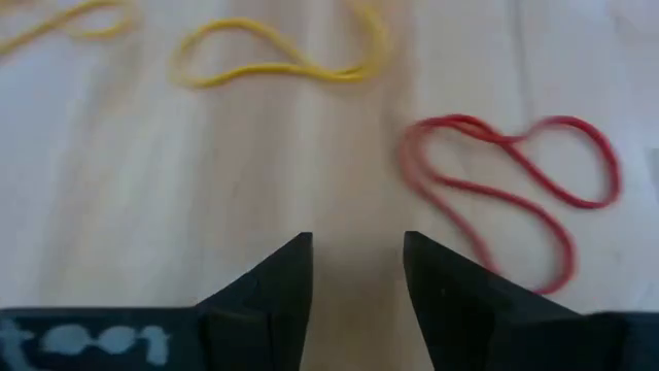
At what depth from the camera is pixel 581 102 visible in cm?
13.3

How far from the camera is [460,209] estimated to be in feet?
0.392

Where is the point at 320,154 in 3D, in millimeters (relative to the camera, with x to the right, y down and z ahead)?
(-4, -13, 127)

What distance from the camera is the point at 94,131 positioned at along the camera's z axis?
5.13 inches

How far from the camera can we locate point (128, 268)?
114 mm

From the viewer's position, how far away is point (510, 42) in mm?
143

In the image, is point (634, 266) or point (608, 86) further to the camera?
point (608, 86)

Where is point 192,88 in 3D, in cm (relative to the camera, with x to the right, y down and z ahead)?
(-5.7, -4.1, 13.6)

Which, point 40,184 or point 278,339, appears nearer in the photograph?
point 278,339

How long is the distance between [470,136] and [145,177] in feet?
0.407

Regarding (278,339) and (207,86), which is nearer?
(278,339)

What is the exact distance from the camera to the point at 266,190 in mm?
122

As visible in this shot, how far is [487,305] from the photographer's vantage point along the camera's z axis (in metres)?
0.061

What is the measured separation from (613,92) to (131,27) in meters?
0.207

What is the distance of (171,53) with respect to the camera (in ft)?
0.466

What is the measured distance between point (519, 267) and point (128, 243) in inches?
5.35

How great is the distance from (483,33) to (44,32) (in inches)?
7.59

